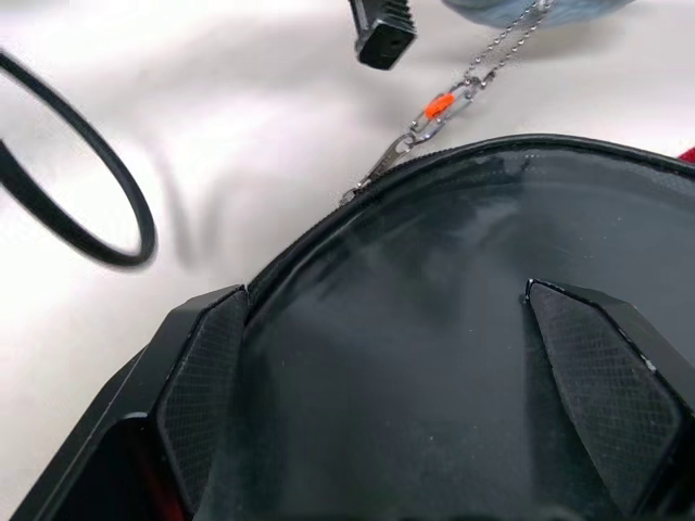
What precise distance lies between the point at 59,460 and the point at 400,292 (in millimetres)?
77

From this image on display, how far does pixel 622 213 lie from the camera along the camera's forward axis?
0.119m

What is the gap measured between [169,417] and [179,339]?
0.044 feet

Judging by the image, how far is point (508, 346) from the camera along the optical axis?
0.333 feet

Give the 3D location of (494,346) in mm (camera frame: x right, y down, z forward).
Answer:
(37, 20, 102)

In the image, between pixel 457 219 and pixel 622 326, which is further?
pixel 457 219

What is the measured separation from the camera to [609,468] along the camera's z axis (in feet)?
0.235

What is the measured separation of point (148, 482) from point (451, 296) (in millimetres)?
77

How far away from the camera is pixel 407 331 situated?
0.341ft

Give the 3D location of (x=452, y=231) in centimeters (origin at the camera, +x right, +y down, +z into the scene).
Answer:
(3.1, -0.8, 11.8)

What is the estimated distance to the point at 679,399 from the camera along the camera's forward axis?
5.8 cm

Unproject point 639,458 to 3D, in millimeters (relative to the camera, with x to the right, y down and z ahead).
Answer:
(46, 31, 66)

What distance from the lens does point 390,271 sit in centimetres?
11.3

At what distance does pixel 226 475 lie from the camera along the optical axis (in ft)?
0.290

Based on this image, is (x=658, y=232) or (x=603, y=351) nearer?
(x=603, y=351)

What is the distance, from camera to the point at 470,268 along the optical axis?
0.113 meters

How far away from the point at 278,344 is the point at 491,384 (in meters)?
0.050

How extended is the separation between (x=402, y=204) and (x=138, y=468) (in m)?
0.086

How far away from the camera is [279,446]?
0.091 metres

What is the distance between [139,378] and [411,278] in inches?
2.74
